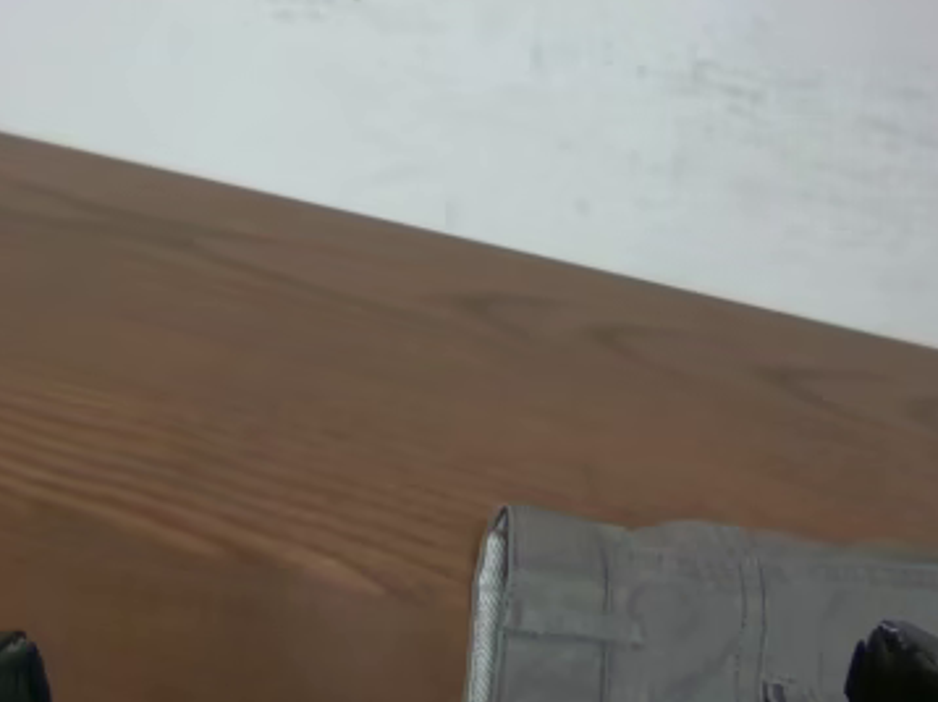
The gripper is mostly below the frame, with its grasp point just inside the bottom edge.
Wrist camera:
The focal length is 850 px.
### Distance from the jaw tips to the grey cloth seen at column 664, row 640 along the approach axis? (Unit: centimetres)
approximately 17.5 centimetres

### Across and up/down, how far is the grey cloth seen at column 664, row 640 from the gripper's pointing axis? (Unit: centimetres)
right by 8.1 centimetres, down by 16.2 centimetres

